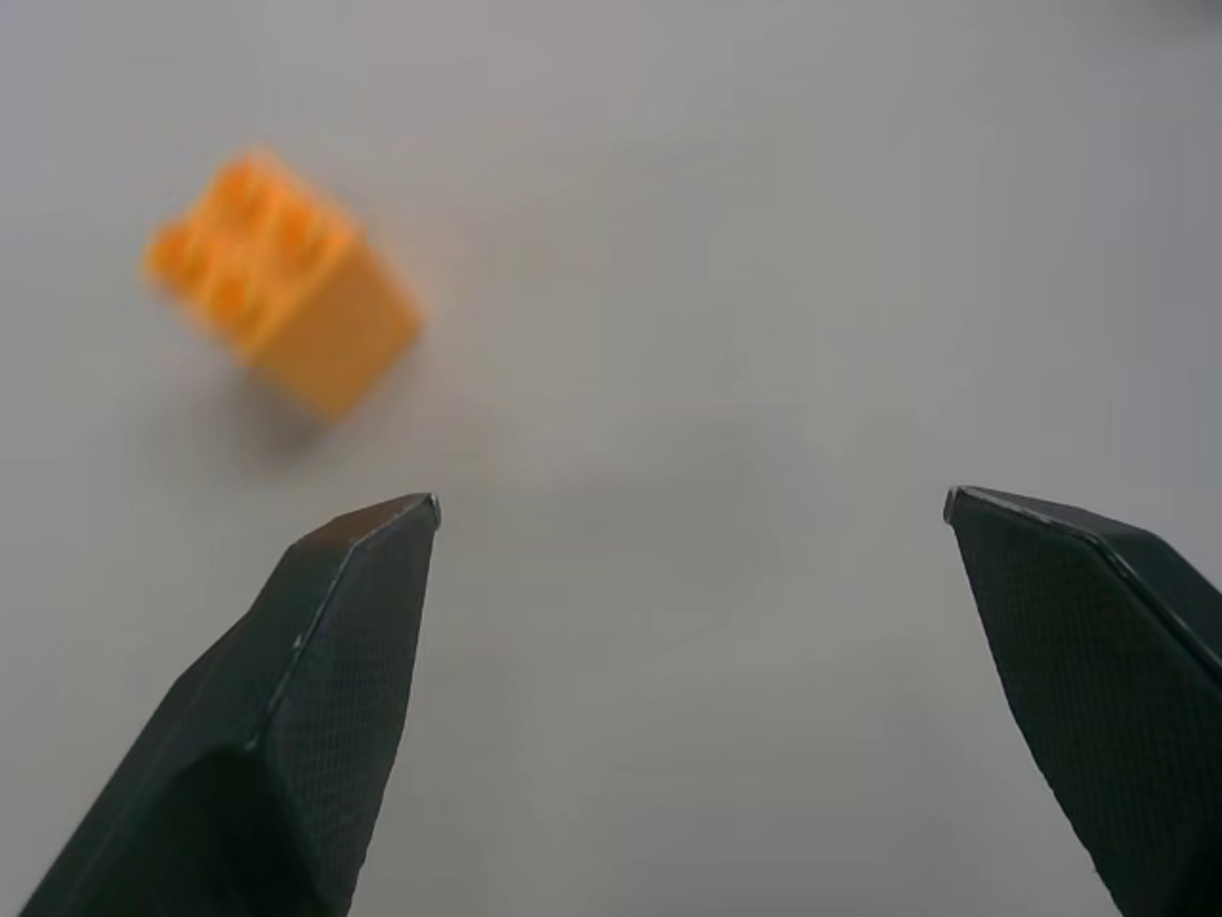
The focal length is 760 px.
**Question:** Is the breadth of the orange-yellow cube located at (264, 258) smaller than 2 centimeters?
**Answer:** no

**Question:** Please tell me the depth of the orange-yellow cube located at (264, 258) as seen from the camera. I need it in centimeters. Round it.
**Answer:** Maybe 14 centimeters.

